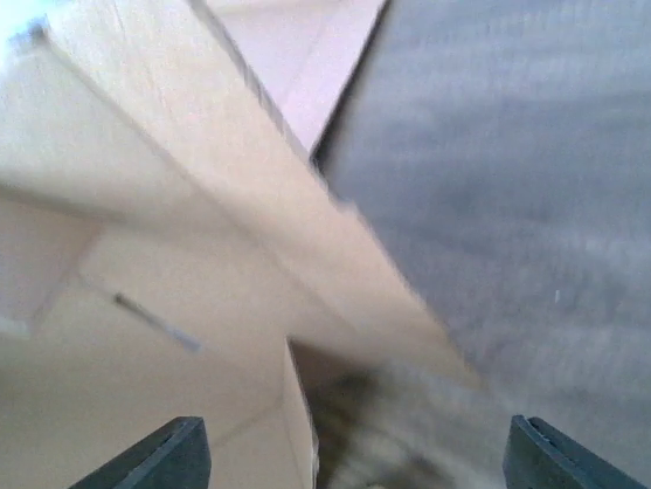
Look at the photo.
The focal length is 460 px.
the box near [189, 294] forward distance from tips along the gripper's pointing direction:
8.2cm.
the box near [189, 294] sideways correction:
6.3cm left.
